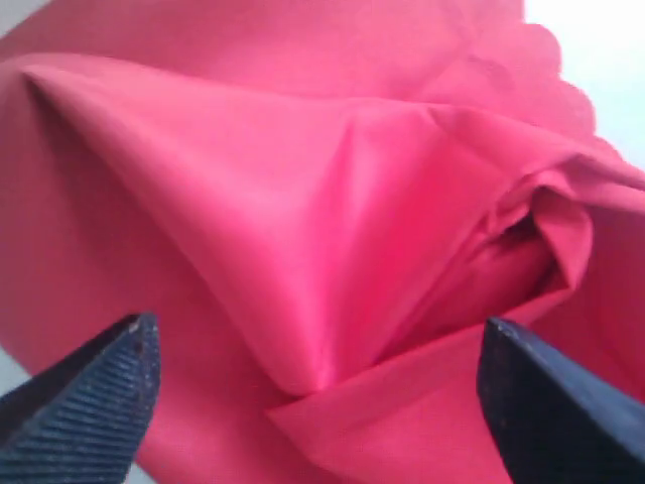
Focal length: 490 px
Not the pixel distance, the real one: how far is pixel x=515, y=386 from pixel x=84, y=397 (inches)? Leave out the unit.

3.2

i need the depth for pixel x=467, y=320
In inches, please. Leave out the unit.

10.2

How far into the scene is pixel x=191, y=289, counting from the camera (inches)? Leave out the unit.

9.7

Hey, which is nearer the camera, pixel x=515, y=386 or pixel x=639, y=136?

pixel x=515, y=386

What distance is pixel x=84, y=397 from the camera at (inches)? Leave out the unit.

3.3

In this picture, how far from the camera is pixel x=582, y=326 (inches)? Leave out the unit.

10.6

